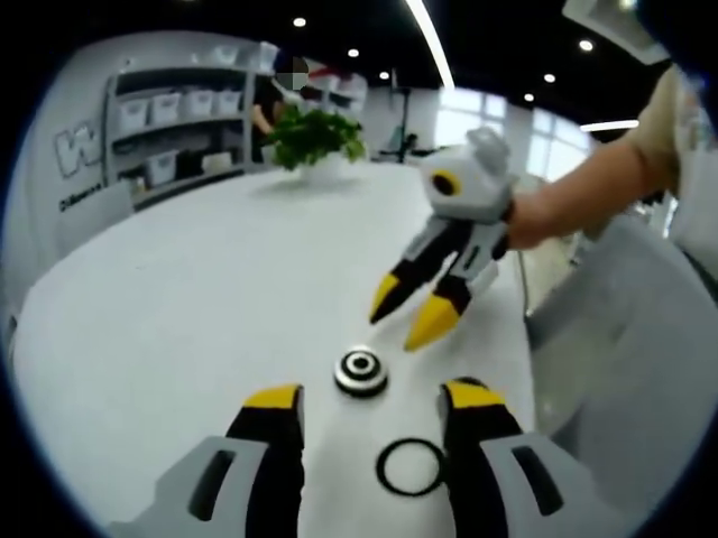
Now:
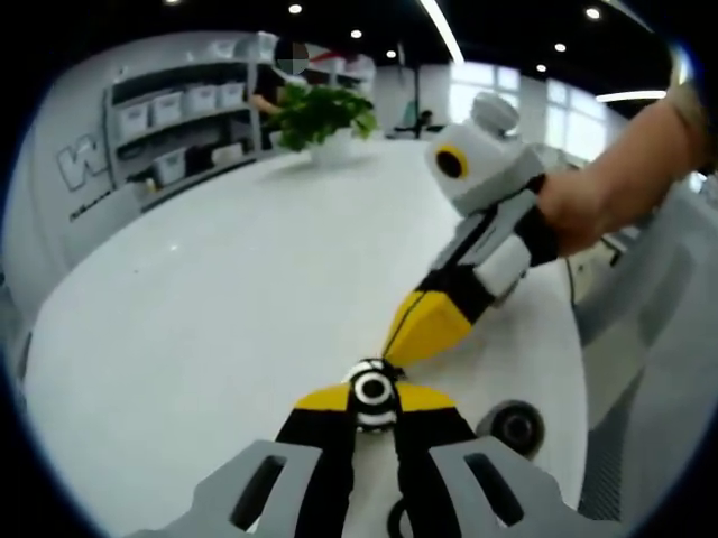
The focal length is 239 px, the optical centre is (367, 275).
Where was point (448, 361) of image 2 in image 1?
[416, 351]
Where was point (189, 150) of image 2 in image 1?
[180, 154]
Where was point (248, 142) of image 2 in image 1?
[238, 152]
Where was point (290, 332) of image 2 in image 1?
[292, 326]
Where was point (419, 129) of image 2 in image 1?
[403, 152]
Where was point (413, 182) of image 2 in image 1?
[394, 208]
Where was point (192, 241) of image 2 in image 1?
[193, 246]
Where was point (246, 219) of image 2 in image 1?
[244, 230]
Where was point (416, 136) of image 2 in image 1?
[400, 159]
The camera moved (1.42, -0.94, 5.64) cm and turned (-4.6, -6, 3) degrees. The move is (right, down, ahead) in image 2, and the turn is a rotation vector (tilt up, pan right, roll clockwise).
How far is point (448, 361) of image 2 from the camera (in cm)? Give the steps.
In image 1: (416, 351)
Lens distortion: too large to triangulate
Depth by eye: about 15.4 cm
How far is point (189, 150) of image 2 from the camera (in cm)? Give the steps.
In image 1: (180, 154)
Lens distortion: too large to triangulate
Depth by eye: about 143.5 cm
